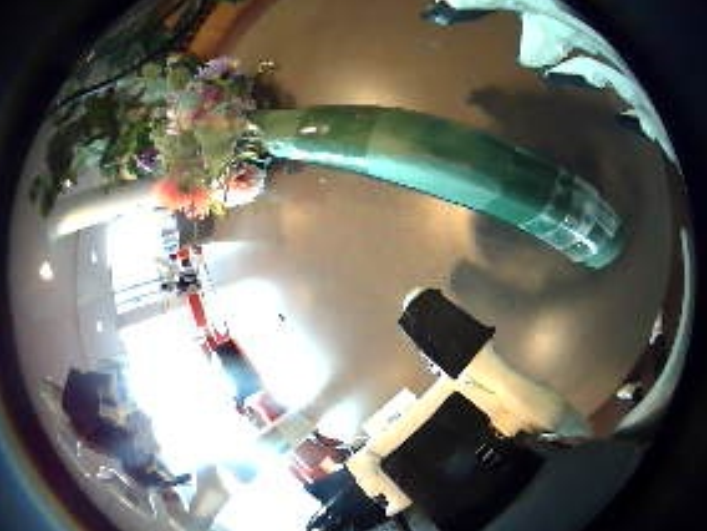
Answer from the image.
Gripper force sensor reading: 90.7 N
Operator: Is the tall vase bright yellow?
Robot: No, it's green.
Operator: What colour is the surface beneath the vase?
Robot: The surface is brown.
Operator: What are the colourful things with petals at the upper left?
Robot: They are flowers.
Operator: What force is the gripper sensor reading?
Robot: 90.7 N
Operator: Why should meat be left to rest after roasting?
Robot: Resting helps the meat hold on to its juices when it is cut.
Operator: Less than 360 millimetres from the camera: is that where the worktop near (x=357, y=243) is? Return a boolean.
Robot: True
